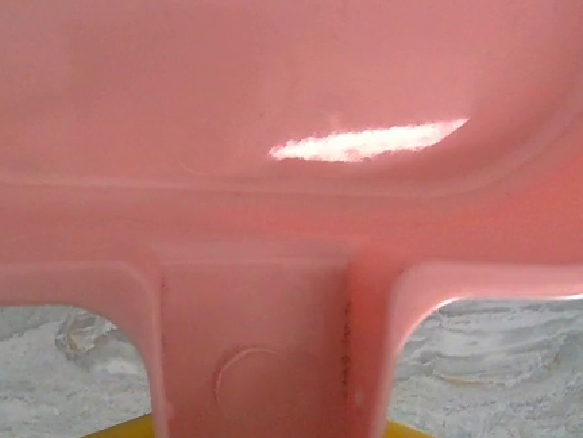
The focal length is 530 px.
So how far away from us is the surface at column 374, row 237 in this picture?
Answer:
around 2.6 inches
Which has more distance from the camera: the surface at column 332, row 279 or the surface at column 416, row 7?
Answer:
the surface at column 416, row 7
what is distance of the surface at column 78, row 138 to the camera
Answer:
around 3.2 inches
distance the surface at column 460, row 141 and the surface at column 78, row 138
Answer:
around 2.4 inches
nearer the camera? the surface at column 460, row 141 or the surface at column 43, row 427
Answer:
the surface at column 460, row 141
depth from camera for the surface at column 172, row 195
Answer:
around 3.2 inches
